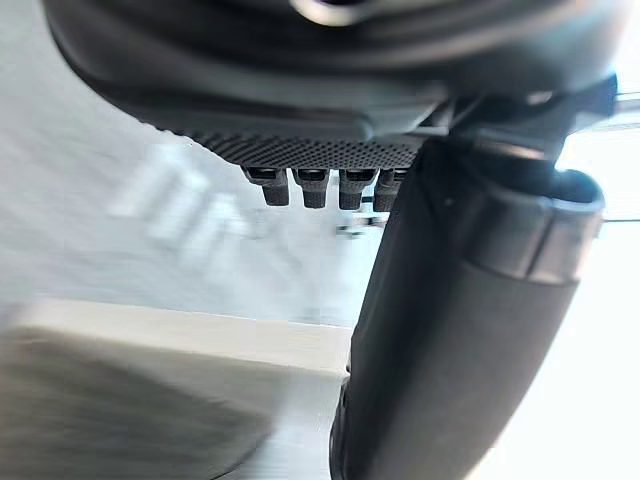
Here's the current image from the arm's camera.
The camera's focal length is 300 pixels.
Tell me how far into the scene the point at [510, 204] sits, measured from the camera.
It's 4.1 centimeters away.
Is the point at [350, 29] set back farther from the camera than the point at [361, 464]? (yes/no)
No.
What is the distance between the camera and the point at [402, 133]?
About 5.0 centimeters.
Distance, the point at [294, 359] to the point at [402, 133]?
It's about 35.1 centimeters.
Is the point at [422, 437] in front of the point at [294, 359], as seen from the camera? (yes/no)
Yes.
